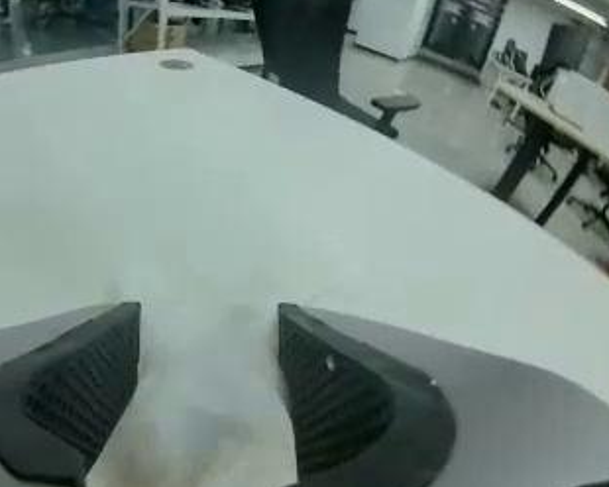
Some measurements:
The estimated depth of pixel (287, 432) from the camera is 12.3 cm.
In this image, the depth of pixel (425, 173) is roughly 32.6 cm.
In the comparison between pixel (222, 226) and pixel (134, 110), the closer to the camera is pixel (222, 226).
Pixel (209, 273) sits 16.0 cm from the camera.
